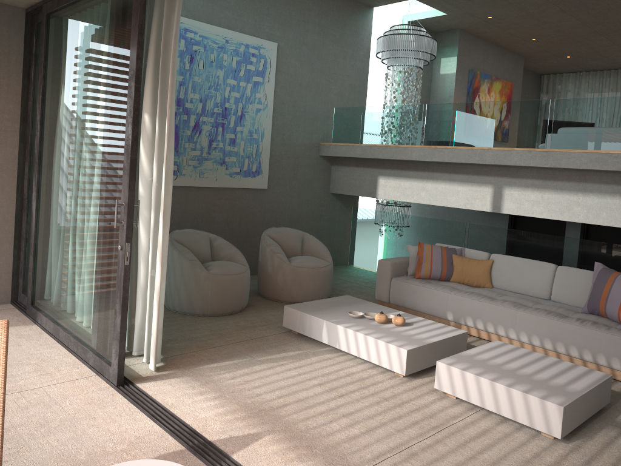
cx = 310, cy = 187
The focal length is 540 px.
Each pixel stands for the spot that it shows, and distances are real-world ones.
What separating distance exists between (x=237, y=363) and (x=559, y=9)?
7.31 meters

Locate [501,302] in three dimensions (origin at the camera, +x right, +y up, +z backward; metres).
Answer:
(1.86, -1.12, -5.22)

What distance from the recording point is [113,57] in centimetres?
386

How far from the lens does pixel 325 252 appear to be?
670 centimetres

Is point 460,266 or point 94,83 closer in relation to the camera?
point 94,83

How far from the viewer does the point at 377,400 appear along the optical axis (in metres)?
3.75

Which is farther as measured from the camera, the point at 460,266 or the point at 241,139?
the point at 241,139

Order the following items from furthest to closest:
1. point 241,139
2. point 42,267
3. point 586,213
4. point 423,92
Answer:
point 423,92, point 241,139, point 586,213, point 42,267

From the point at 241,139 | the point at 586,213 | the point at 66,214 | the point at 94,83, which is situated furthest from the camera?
the point at 241,139

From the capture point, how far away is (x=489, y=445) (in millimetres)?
3229

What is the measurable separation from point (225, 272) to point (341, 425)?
2498 mm

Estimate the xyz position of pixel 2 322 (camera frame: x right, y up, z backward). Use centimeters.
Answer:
(-137, -60, -239)

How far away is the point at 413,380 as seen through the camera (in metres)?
4.15

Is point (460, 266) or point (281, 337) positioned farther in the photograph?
point (460, 266)

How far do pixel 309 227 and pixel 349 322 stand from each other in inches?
143

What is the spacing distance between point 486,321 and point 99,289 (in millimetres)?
3573

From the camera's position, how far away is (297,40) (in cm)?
782

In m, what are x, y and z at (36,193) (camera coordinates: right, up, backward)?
(-2.54, -0.05, -4.97)

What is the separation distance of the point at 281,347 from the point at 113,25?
2932 mm

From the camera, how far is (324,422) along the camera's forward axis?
3.37m

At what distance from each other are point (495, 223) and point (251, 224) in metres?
3.76

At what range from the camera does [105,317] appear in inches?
151

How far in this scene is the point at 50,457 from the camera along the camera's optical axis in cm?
279
